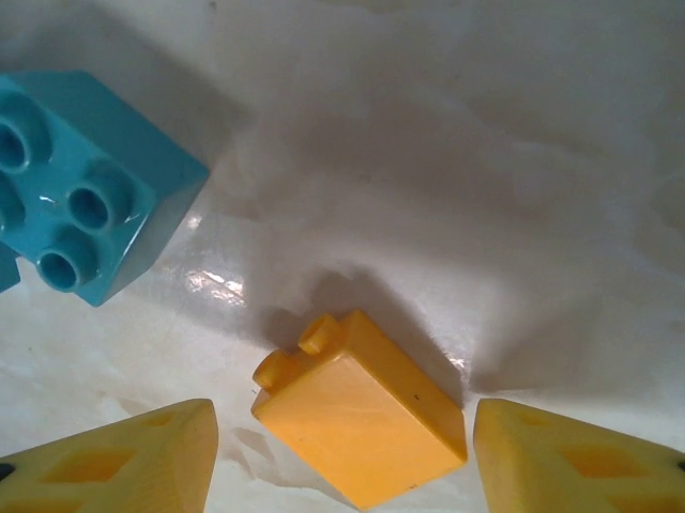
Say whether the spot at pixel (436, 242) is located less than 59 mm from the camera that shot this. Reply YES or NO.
NO.
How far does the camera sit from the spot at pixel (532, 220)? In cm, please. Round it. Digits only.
8
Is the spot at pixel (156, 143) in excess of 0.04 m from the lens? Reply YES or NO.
YES.
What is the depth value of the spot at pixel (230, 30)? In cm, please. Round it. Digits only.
8
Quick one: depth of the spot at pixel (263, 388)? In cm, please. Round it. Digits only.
10
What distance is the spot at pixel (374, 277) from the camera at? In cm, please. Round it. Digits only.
9
